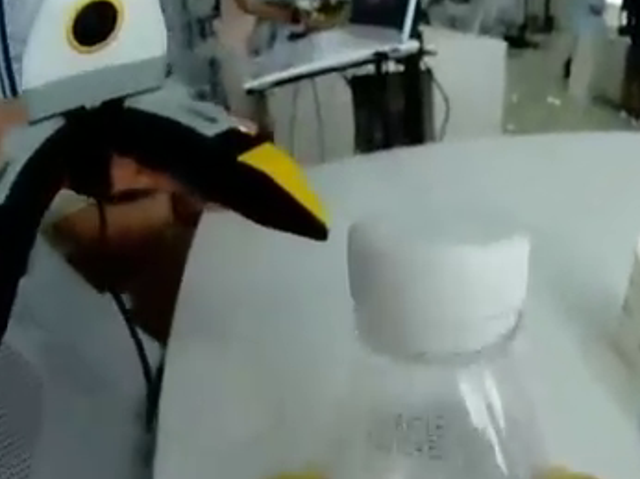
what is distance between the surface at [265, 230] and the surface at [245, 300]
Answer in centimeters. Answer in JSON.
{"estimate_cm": 11.0}
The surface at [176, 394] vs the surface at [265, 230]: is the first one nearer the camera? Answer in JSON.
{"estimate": true}
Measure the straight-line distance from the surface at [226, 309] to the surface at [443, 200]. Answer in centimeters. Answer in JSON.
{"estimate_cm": 24.9}
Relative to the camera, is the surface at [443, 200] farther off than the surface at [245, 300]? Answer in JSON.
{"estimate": true}
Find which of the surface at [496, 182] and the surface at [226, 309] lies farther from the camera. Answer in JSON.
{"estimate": "surface at [496, 182]"}
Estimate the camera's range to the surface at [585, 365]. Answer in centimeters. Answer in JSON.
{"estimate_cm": 20.6}
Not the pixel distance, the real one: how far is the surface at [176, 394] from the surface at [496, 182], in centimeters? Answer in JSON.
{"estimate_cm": 40.0}
